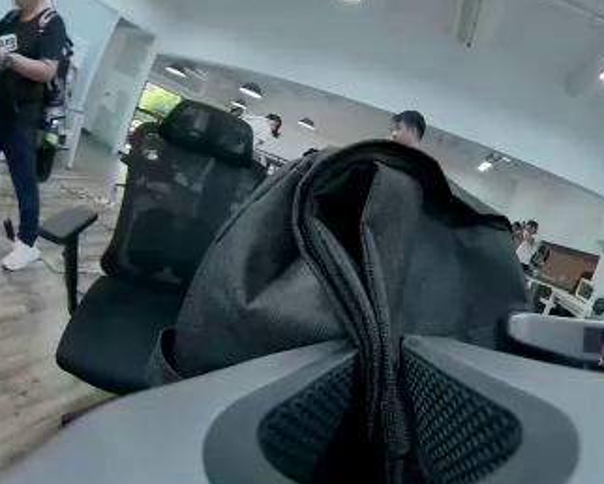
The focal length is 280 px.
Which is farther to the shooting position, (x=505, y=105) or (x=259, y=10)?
(x=259, y=10)

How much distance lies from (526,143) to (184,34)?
5845 millimetres

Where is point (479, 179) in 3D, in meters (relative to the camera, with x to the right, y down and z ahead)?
(3.408, -1.180, 4.675)

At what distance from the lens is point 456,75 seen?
2.848m

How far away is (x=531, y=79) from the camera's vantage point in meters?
2.438

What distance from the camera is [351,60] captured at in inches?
132.38

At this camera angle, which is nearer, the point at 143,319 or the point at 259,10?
the point at 143,319

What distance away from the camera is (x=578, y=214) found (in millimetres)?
3058

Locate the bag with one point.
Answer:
(391, 248)

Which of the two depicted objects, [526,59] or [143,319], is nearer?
[143,319]

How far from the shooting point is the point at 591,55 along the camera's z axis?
5.266ft

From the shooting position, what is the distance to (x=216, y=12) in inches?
158.17

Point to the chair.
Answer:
(179, 227)

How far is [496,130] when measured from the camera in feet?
9.128

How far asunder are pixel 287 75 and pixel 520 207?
4.836m

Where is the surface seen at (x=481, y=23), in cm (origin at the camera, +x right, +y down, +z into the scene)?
(194.2, -252.2, 221.9)

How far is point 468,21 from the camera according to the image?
90.36 inches

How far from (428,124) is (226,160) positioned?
299.9 centimetres

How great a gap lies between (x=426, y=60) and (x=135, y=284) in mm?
3829
